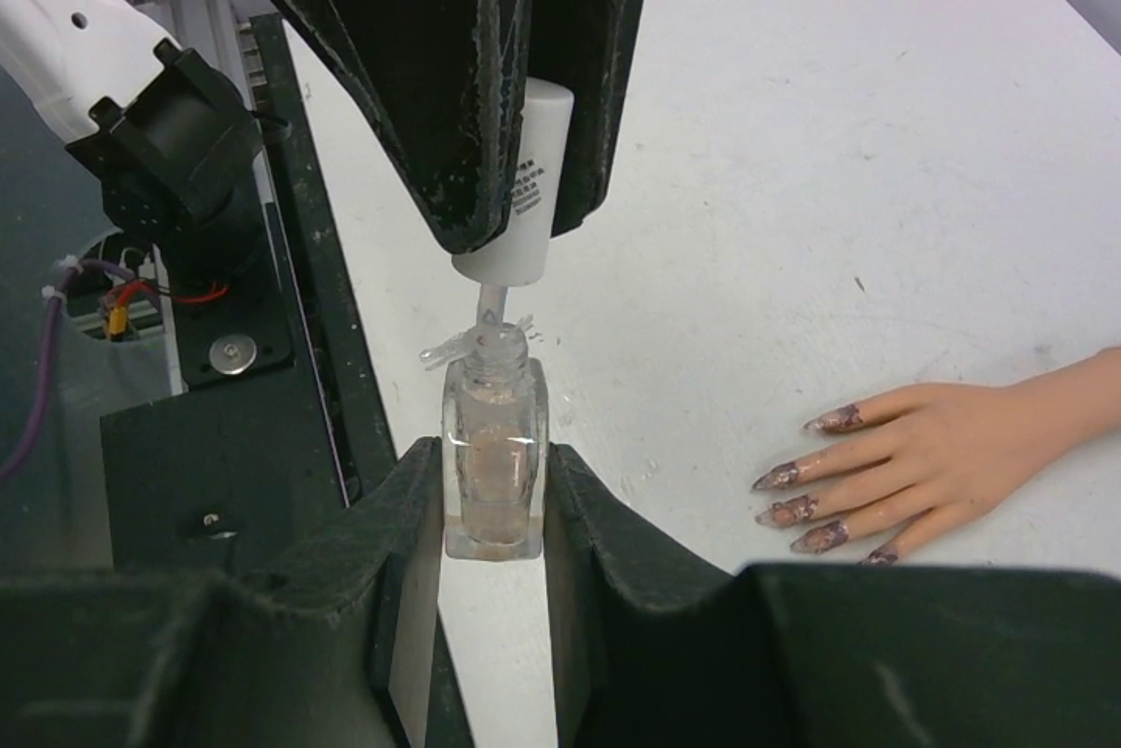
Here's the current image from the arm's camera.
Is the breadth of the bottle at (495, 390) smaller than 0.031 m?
yep
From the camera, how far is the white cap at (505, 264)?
10.7 cm
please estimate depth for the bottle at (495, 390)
12.2 cm
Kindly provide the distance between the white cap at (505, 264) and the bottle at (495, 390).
2.5 cm
